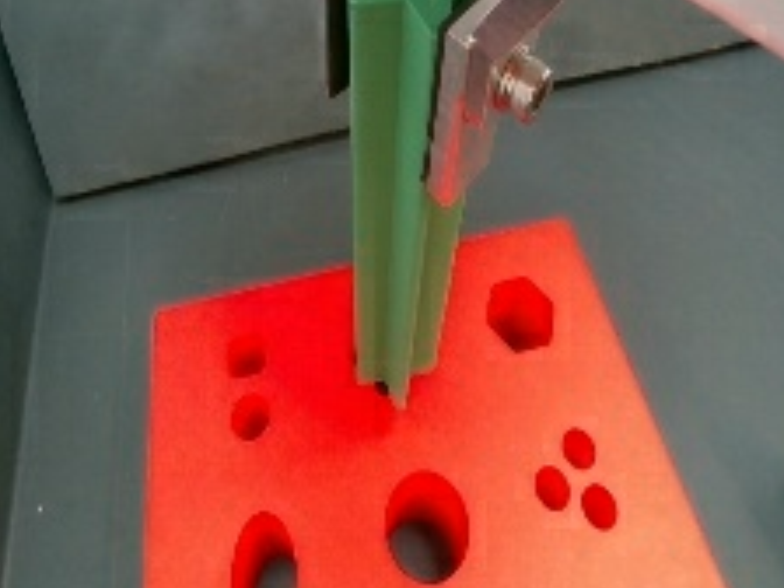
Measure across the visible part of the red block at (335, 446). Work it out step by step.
Physical span: about 23.3 cm
Opposite edges: (152, 446), (663, 446)
Apparent span = 663 - 152 = 511 px
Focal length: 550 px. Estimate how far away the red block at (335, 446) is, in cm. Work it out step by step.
Depth = focal length * physical span / apparent span = 550 * 23.3 / 511 = 25.1 cm
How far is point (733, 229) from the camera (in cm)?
37.1
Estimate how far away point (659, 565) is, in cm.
22.3
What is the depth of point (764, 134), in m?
0.417
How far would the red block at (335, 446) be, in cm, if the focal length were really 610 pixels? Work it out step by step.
Depth = focal length * physical span / apparent span = 610 * 23.3 / 511 = 27.8 cm
